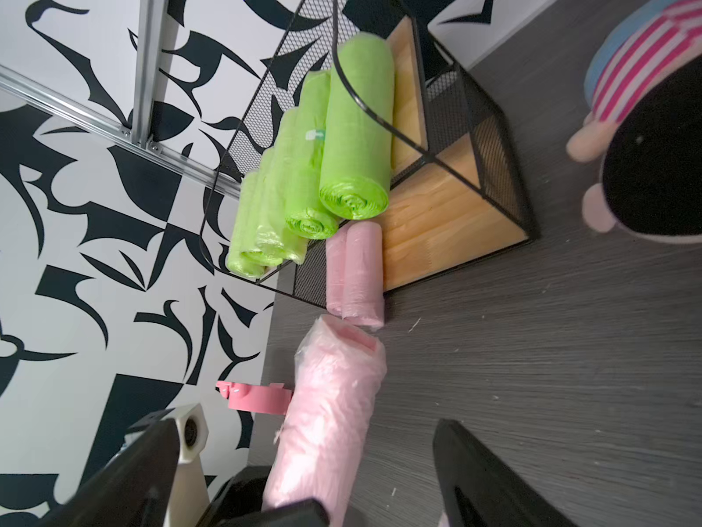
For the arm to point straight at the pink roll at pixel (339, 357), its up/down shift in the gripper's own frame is 0.043m down.
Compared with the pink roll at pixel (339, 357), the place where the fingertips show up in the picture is lower.
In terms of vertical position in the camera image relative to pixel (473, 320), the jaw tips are further down.
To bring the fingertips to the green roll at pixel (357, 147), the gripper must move 0.030m to the right, 0.066m up and 0.148m forward.
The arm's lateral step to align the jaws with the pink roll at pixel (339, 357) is 0.017m to the right.
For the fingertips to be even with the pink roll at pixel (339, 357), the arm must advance 0.079m.
